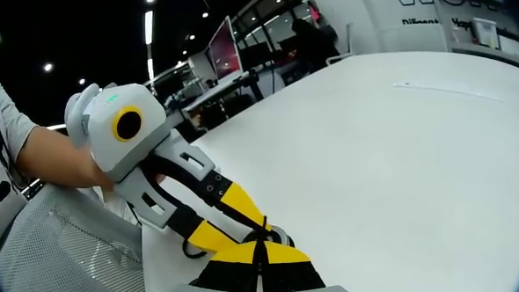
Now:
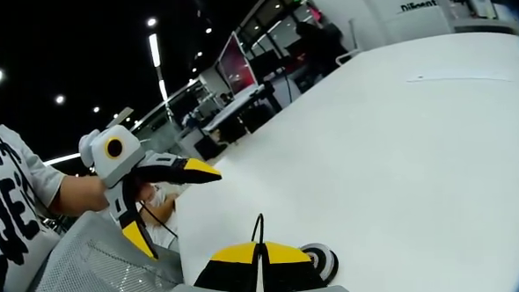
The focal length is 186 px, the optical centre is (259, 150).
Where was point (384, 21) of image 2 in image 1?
[382, 31]
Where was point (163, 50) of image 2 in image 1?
[156, 29]
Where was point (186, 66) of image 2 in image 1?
[176, 47]
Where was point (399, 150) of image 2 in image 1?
[374, 146]
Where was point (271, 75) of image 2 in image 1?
[259, 67]
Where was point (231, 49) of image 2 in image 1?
[222, 35]
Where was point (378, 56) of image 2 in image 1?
[368, 61]
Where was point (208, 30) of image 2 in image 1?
[205, 14]
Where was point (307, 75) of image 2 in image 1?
[295, 71]
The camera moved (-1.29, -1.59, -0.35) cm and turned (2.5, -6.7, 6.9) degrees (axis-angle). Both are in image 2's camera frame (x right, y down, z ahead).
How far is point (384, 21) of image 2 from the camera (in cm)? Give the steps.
Same point in image 1: (382, 31)
Lens distortion: too large to triangulate
Estimated depth ~ 130.8 cm
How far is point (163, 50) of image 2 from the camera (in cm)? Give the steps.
Same point in image 1: (156, 29)
Lens distortion: too large to triangulate
Estimated depth ~ 298.5 cm
